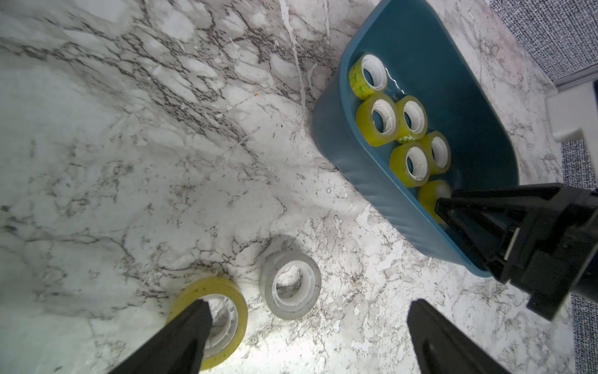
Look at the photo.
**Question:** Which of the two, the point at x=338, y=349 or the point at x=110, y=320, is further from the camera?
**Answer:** the point at x=338, y=349

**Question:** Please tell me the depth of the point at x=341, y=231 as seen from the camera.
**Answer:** 20.1 cm

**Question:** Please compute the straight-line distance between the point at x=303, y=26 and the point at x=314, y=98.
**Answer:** 6.7 cm

